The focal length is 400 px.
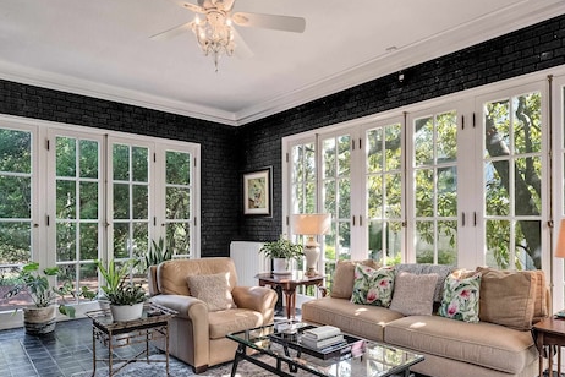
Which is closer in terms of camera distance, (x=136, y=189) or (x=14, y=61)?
(x=14, y=61)

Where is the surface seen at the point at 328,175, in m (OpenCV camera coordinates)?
(0.59, -0.16, 5.12)

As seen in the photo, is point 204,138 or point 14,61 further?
point 204,138

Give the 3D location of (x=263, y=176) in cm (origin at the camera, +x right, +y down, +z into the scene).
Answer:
(-27, -16, 616)

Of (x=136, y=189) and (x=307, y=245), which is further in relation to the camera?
(x=136, y=189)

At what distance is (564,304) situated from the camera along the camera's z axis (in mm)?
2984

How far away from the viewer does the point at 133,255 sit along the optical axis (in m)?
5.58

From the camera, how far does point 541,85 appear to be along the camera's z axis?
3198 millimetres

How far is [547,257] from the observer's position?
3.06 metres

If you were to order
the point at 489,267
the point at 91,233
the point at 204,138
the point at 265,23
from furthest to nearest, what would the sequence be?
the point at 204,138, the point at 91,233, the point at 489,267, the point at 265,23

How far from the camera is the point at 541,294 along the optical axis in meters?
2.80

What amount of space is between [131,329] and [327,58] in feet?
10.5

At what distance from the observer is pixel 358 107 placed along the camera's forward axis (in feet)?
15.6

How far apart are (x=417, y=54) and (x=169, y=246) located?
4142 millimetres

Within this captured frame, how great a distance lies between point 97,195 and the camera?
17.6ft

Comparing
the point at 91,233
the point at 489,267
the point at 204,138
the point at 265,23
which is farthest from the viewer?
the point at 204,138

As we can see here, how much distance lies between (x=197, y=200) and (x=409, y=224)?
3.36m

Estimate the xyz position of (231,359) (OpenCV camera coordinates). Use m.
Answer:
(-0.43, 1.46, 3.38)

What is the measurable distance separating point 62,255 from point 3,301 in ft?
2.47

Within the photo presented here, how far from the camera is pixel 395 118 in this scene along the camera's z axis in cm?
432

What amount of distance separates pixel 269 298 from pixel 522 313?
2064 millimetres

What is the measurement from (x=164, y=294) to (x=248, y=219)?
2840mm

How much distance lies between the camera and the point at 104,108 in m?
5.50
